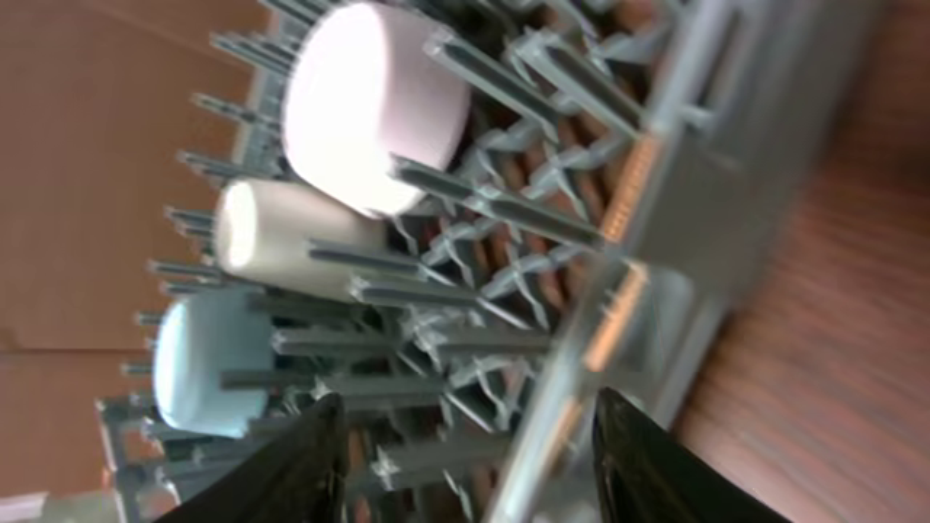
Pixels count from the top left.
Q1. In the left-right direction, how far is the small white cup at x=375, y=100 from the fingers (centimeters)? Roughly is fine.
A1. left 4

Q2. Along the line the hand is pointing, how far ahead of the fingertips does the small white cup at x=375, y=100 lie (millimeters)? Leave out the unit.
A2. 151

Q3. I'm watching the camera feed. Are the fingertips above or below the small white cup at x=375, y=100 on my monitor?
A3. below

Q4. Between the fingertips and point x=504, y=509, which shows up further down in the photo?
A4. point x=504, y=509

